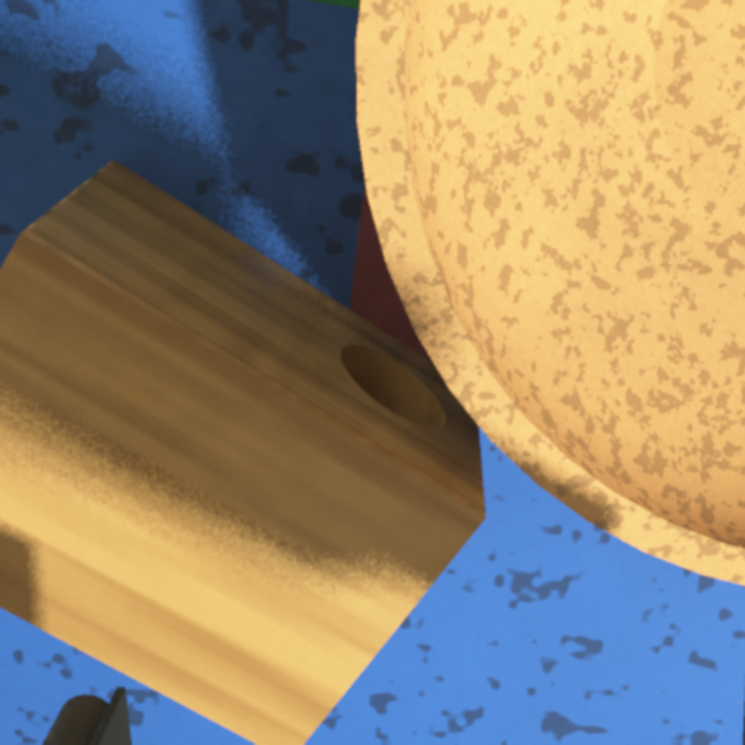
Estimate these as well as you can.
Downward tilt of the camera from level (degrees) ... 67
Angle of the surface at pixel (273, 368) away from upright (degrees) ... 0
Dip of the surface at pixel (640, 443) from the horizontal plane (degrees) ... 53
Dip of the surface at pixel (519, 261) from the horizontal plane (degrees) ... 43
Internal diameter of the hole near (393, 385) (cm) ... 1.6
